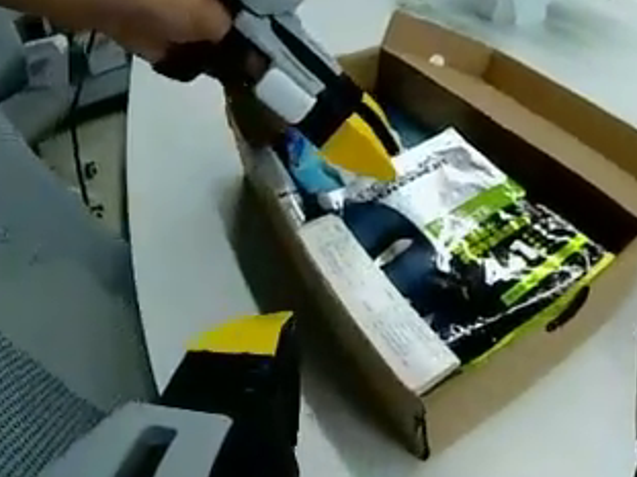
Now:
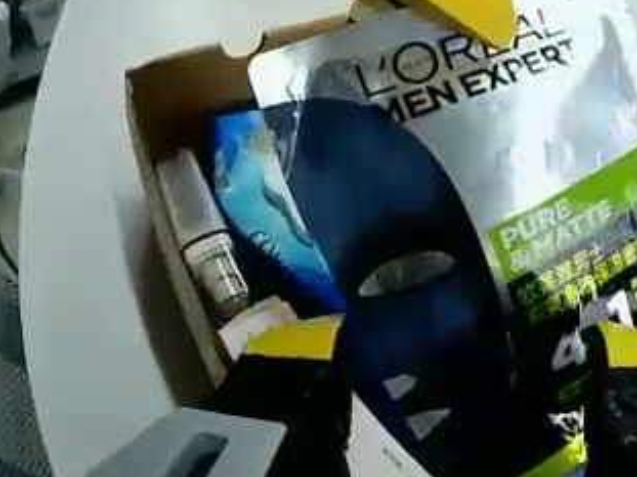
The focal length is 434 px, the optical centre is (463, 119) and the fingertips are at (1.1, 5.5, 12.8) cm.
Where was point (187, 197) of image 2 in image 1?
[273, 171]
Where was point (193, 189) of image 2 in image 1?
[276, 168]
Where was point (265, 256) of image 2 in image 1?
[319, 206]
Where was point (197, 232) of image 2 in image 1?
[280, 191]
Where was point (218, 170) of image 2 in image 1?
[291, 156]
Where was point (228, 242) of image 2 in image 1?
[296, 198]
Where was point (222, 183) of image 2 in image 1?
[294, 164]
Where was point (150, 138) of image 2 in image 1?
[242, 136]
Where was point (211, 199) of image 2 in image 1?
[287, 174]
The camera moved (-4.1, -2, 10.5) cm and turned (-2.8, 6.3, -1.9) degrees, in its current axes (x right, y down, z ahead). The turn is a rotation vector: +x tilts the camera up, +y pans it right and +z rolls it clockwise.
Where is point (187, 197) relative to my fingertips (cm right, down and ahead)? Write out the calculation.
Match in image 1: (273, 171)
Lens distortion: too large to triangulate
Depth by eye: about 19.7 cm
Right of the camera: about -14.9 cm
Down from the camera: about 4.2 cm
Offset = (right, down, depth) - fingertips = (-14.9, 4.2, 19.7) - (1.1, 5.5, 12.8) = (-16.0, -1.3, 6.9) cm
Between the fingers? no
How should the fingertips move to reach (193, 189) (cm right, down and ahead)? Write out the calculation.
Match in image 1: (276, 168)
Lens distortion: too large to triangulate
Depth by eye: about 20.3 cm
Right of the camera: about -14.8 cm
Down from the camera: about 3.8 cm
Offset = (right, down, depth) - fingertips = (-14.8, 3.8, 20.3) - (1.1, 5.5, 12.8) = (-15.9, -1.7, 7.5) cm
Between the fingers? no
